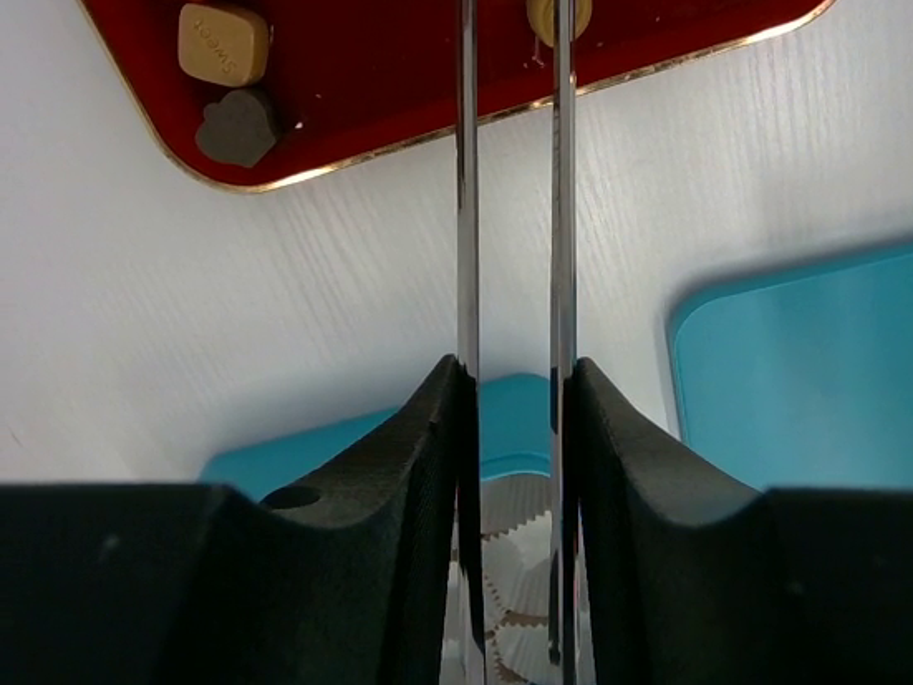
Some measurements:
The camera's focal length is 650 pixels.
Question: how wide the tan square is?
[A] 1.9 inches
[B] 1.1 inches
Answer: [B]

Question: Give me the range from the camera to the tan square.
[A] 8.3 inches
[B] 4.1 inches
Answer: [A]

